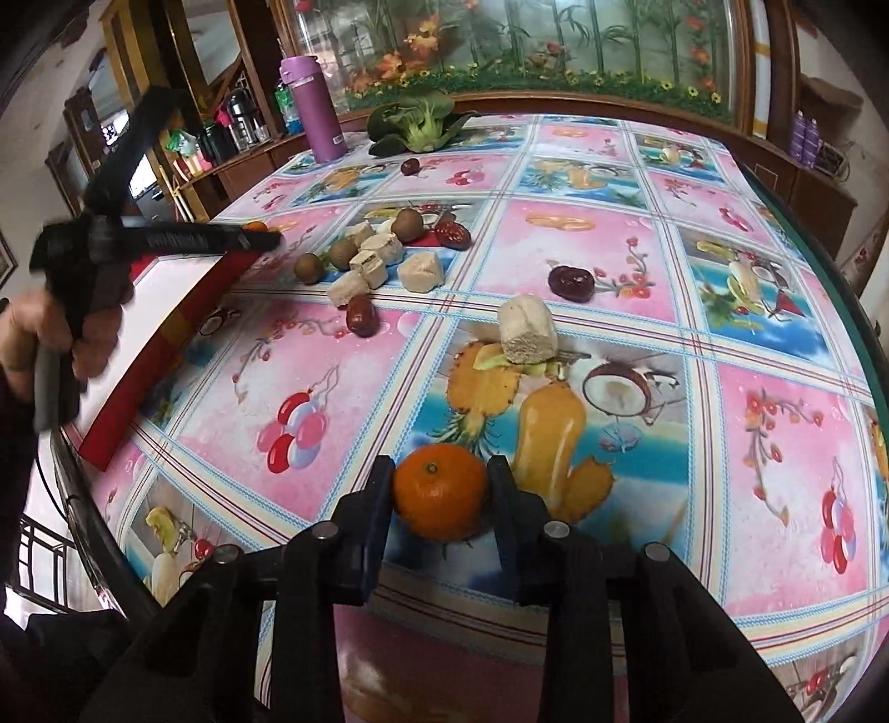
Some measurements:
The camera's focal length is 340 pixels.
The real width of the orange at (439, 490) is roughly 2.8 cm.
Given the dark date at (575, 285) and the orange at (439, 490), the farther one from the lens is the dark date.
